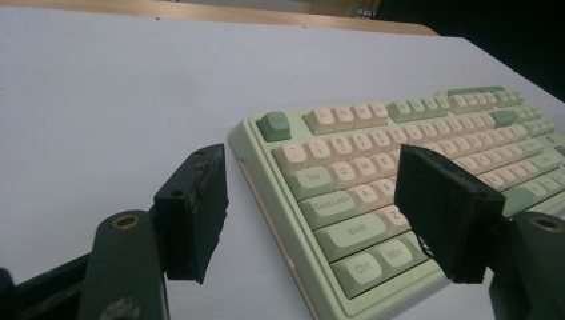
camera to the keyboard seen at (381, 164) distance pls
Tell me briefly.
Depth: 19.9 cm.
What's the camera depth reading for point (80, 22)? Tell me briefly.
Approximately 28.0 cm.
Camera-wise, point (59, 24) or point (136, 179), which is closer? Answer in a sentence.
Point (136, 179) is the nearer one.
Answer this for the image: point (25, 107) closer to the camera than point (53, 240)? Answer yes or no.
no
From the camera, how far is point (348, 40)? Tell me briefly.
Looks like 42.7 cm.
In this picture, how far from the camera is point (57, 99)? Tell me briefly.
Roughly 20.6 cm from the viewpoint.
